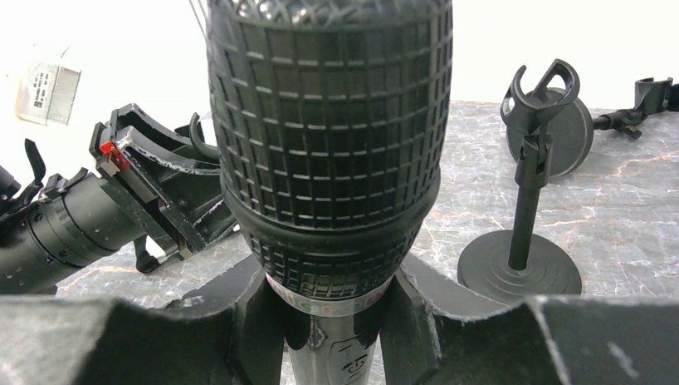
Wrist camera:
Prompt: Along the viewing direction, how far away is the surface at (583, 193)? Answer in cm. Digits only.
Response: 43.5

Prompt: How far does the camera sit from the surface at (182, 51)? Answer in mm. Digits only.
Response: 872

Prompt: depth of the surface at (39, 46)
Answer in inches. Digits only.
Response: 7.3

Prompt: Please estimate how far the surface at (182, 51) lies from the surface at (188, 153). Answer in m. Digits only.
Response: 0.730

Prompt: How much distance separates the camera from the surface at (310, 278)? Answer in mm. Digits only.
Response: 78

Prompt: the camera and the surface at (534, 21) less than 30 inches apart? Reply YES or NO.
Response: YES.

